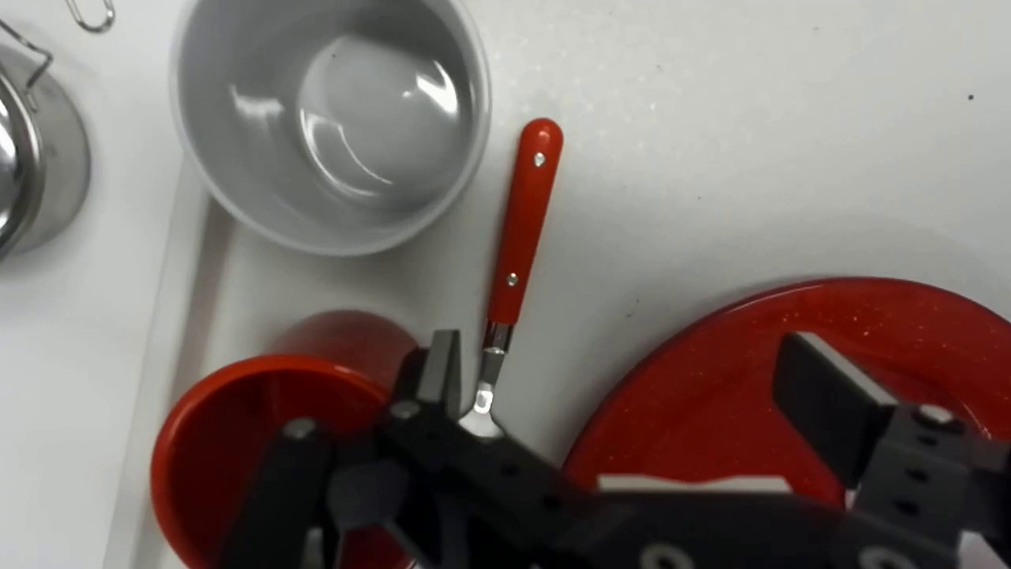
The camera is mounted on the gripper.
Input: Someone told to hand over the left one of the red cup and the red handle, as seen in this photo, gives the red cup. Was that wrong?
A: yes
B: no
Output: B
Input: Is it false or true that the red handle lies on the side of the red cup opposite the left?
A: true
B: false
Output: A
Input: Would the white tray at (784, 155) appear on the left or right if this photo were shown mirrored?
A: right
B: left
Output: B
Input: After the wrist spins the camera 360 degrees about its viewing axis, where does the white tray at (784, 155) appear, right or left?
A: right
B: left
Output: A
